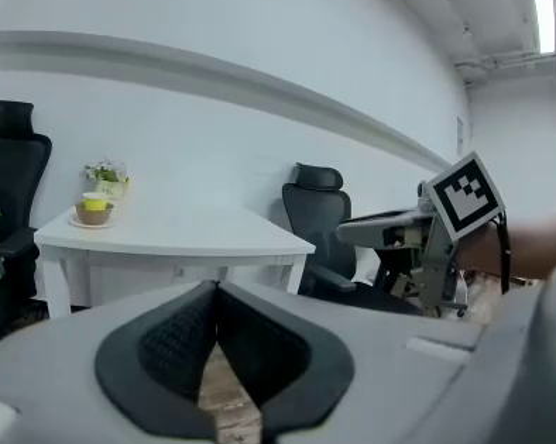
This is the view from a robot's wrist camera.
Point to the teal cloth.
no teal cloth visible
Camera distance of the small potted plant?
68.8 cm
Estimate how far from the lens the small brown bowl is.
42.2 cm
